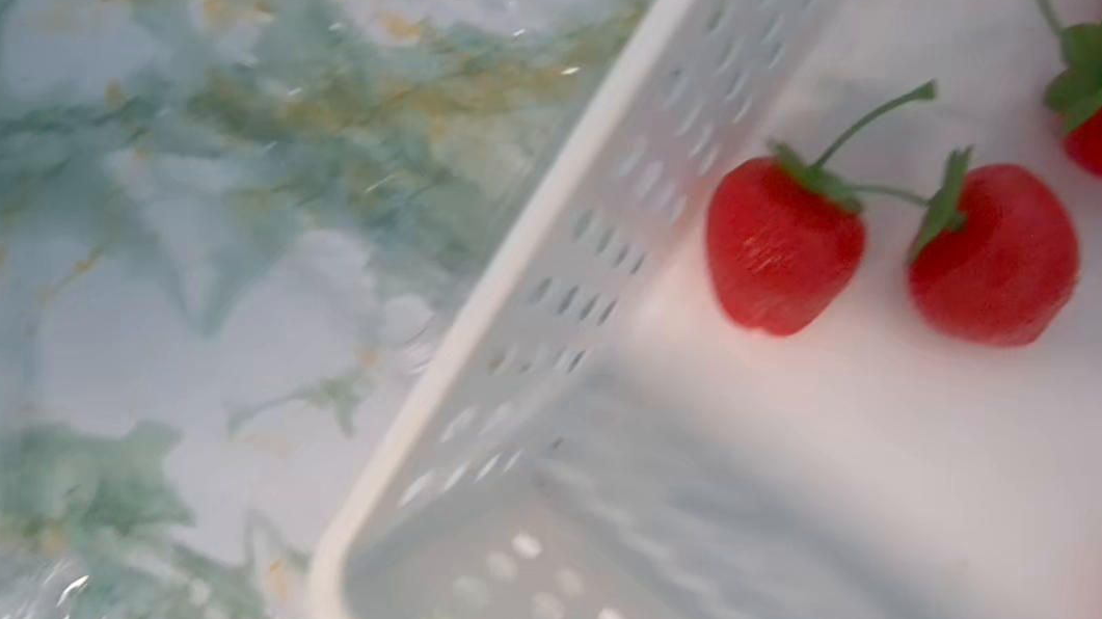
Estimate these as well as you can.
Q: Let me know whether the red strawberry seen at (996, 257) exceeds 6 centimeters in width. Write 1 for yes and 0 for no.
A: 0
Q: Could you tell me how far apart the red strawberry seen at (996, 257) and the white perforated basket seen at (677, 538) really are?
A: 10.9 centimeters.
